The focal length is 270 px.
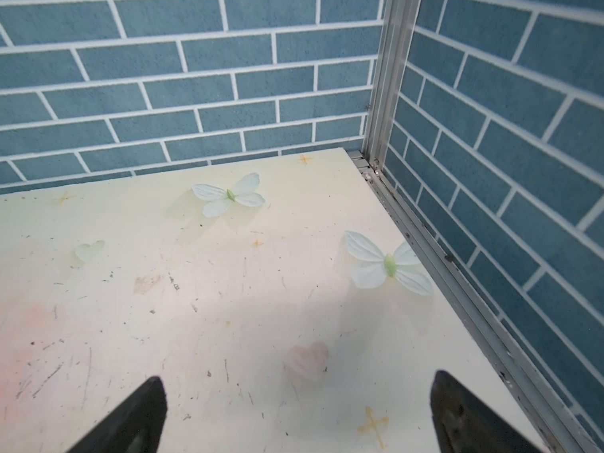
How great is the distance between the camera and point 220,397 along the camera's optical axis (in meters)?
0.220

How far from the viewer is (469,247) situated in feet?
1.155

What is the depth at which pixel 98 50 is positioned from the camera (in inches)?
13.36

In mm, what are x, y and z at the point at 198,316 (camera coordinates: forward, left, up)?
(270, 105, -86)

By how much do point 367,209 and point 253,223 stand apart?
0.534ft

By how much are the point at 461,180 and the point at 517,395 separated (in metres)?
0.225

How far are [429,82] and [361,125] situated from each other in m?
0.140

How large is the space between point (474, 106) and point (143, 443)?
392mm

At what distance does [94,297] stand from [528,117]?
46.9 cm

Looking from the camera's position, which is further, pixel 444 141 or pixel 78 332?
pixel 444 141

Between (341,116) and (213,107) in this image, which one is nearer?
(213,107)

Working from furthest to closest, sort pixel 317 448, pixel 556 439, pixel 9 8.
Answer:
1. pixel 9 8
2. pixel 556 439
3. pixel 317 448

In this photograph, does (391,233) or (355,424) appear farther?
(391,233)

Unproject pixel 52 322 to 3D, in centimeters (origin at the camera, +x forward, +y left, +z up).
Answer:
(26.2, 25.2, -9.1)

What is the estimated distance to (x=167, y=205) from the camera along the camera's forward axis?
389 mm

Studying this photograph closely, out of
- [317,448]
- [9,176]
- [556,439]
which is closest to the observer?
[317,448]

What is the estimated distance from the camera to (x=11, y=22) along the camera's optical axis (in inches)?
12.00

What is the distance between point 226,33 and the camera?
1.192 ft

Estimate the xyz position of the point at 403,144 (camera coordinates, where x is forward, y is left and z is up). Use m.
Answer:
(0.458, -0.169, 0.127)

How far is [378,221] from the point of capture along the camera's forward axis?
37.1 centimetres

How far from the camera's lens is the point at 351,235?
13.88 inches

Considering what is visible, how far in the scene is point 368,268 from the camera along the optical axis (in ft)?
1.036

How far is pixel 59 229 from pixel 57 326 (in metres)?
0.154
